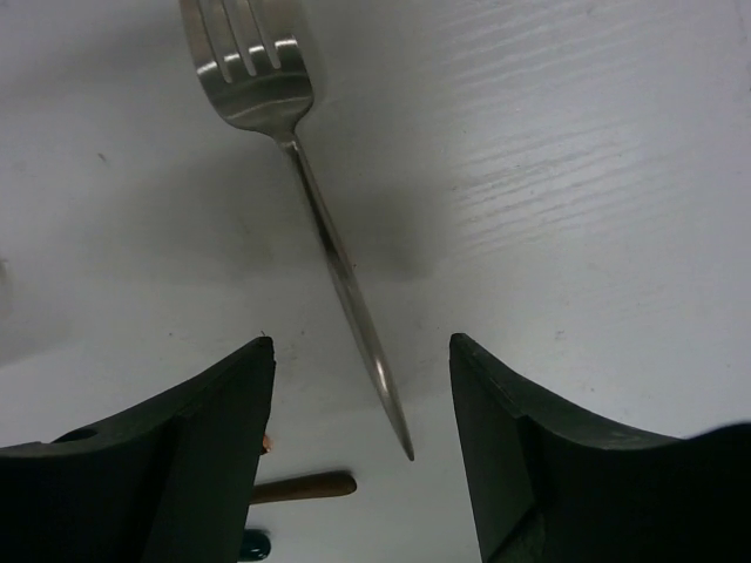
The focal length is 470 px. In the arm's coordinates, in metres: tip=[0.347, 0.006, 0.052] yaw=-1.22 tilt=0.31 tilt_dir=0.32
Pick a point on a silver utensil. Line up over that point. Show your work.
Silver utensil: at (251, 73)
Going straight down, the gripper lands at: (362, 297)
Error right in the image ~ -0.026 m
Error up in the image ~ 0.079 m
Image right, in the arm's axes = (cos(yaw), sin(yaw)) = (cos(-1.22), sin(-1.22)) = (0.344, -0.939)
Image up, in the arm's axes = (-sin(yaw), cos(yaw)) = (0.939, 0.344)
Move = error right * image right + error up * image up = -0.026 * (0.344, -0.939) + 0.079 * (0.939, 0.344) = (0.065, 0.052) m
Target = tip + move = (0.347, 0.006) + (0.065, 0.052) = (0.412, 0.058) m
Length of the move = sqrt(0.065**2 + 0.052**2) = 0.083 m
Already lined up (within 0.02 m)? 0.083 >= 0.02, so no
